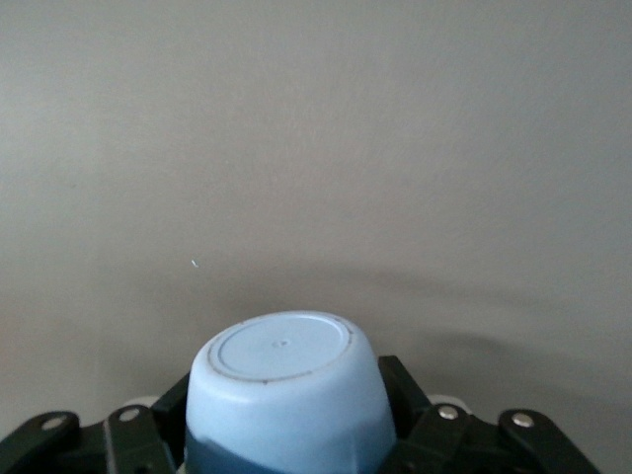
Input: Check the photo: how much farther is the point at (237, 87) than the cup at (283, 349) (inches)? Leave out the unit.
Output: 6.2
Input: Say whether the point at (521, 308) sits closer to the lens than the point at (152, 207) does. True or false?
Output: true
Input: Give the depth of the point at (419, 413) relative to the camera. Measure in inches. Leave out the unit.
Output: 4.3
Input: Looking at this photo, what's the depth of the point at (362, 200) (inches)? Leave out the unit.
Output: 9.4
